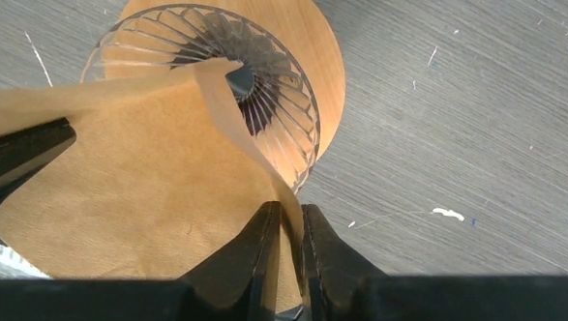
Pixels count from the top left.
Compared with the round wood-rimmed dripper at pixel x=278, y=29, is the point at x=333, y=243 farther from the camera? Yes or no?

No.

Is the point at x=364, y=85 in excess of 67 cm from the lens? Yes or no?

No.

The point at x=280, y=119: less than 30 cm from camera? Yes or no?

Yes.

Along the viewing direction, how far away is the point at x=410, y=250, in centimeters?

41.3 cm.

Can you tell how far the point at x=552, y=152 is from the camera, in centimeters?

35.7 cm.

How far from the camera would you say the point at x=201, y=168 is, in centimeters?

15.0 cm.

